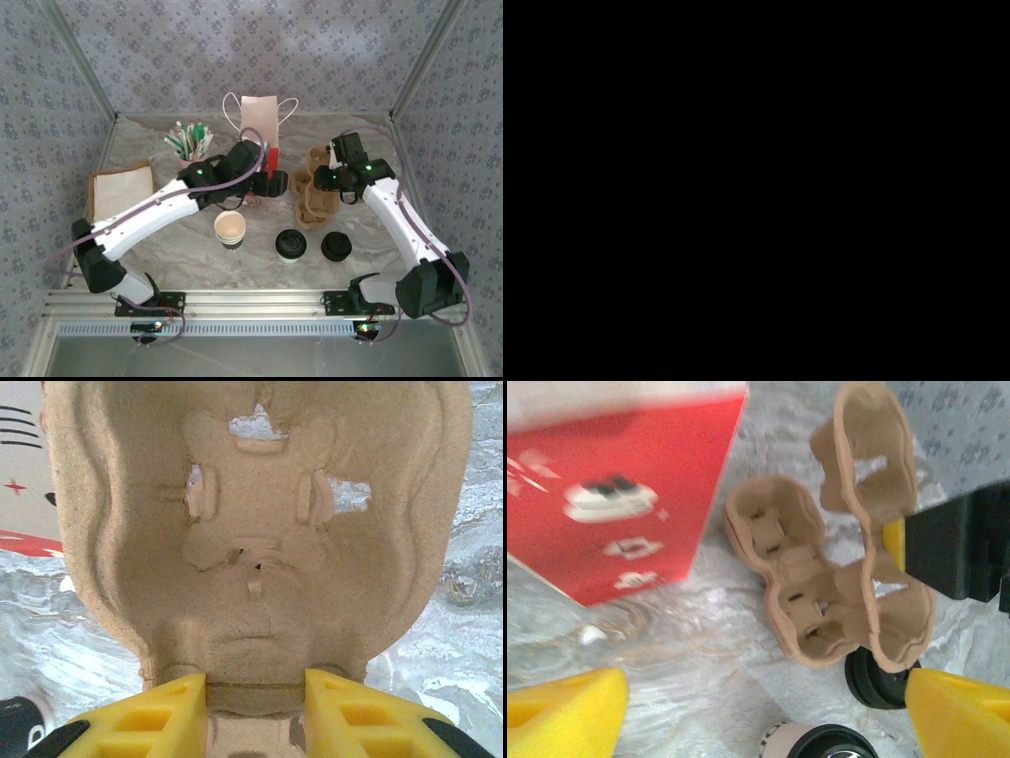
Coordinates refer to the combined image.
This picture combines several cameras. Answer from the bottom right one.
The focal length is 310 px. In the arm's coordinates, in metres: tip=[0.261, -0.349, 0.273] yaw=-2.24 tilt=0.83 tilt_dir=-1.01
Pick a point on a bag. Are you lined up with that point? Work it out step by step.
Bag: pixel (625, 483)
Going straight down, the gripper lands at: (682, 677)
Offset right in the image ≈ -0.053 m
Offset up in the image ≈ 0.083 m
Image right, in the arm's axes = (cos(yaw), sin(yaw)) = (cos(-2.24), sin(-2.24)) = (-0.620, -0.784)
Image up, in the arm's axes = (-sin(yaw), cos(yaw)) = (0.784, -0.620)
Move = offset right × image right + offset up × image up = -0.053 × (-0.620, -0.784) + 0.083 × (0.784, -0.620) = (0.098, -0.010) m
Goal = tip + move = (0.261, -0.349) + (0.098, -0.010) = (0.359, -0.359) m
Length of the move = √(0.098² + (-0.010)²) = 0.099 m
Lined up (within 0.02 m)? 0.099 ≥ 0.02, so no
